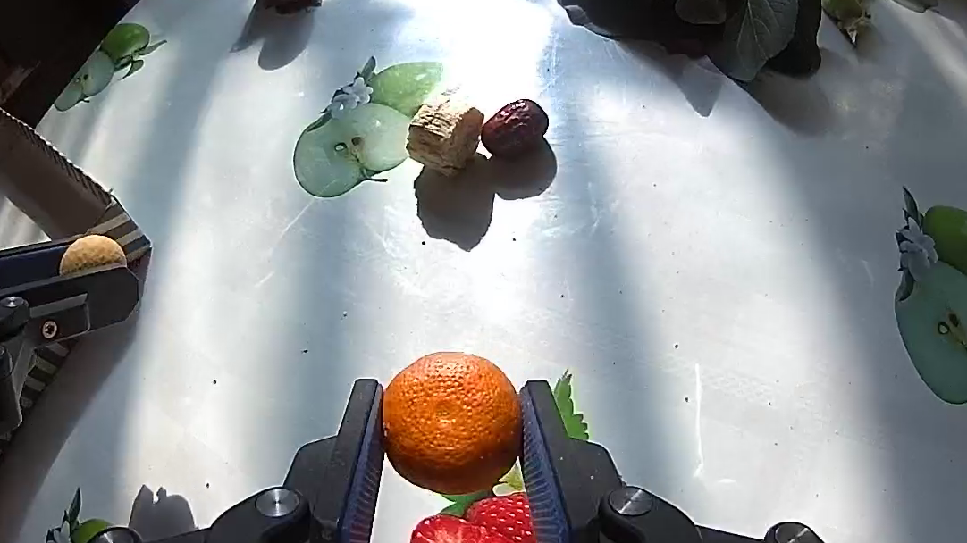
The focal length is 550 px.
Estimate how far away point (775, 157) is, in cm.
19.3
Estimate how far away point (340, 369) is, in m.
0.190
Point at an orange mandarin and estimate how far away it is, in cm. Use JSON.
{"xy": [450, 435], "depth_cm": 10.3}
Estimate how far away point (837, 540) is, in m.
0.119
